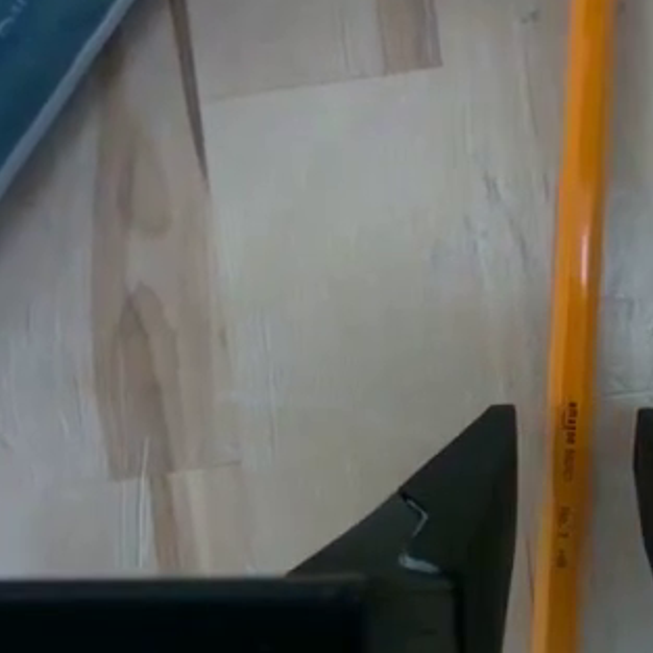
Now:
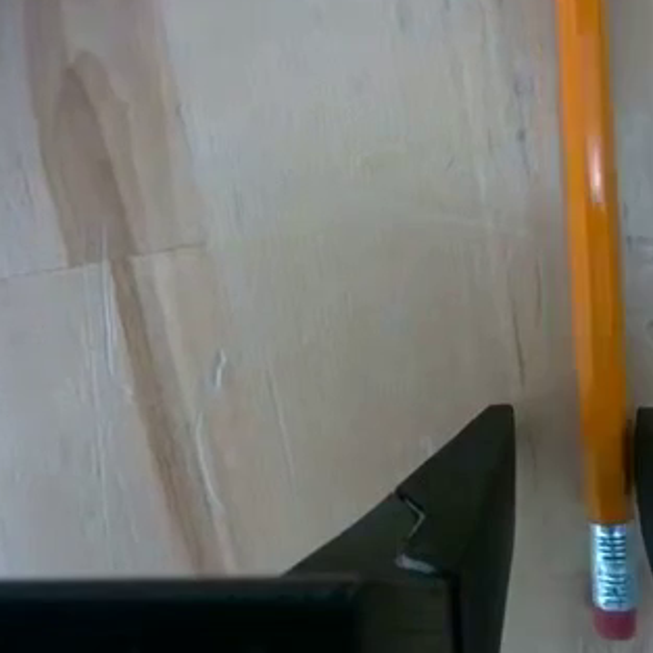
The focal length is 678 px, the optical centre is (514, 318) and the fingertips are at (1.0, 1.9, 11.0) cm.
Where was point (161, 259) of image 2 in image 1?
[197, 476]
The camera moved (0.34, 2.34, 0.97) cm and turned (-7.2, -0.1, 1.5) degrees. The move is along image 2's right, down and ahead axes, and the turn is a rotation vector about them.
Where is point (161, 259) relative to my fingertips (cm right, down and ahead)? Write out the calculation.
Same point in image 1: (197, 476)
Lens distortion: small
Corrected for the turn = (197, 476) rotated by (7.2, 0.1, -1.5) degrees = (208, 396)
Parallax in y = 396 - 259 = 137 px
Pixels from centre = 396 - 318 = 78 px
Depth = (focal length * move down - pixels from centre * move ahead) / parallax = (678 * 2.34 - 78 * 0.97) / 137 = (1586.52 - 75.66) / 137 = 1510.86 / 137 = 11.0 cm
Right of the camera = (x - centre x) * depth / focal length = (161 - 514) * 11.0 / 678 = -5.7 cm
Down from the camera = (y - centre y) * depth / focal length = (259 - 318) * 11.0 / 678 = -1.0 cm
Offset = (right, down, depth) - fingertips = (-5.7, -1.0, 11.0) - (1.0, 1.9, 11.0) = (-6.7, -2.9, 0.0) cm
Between the fingers? no
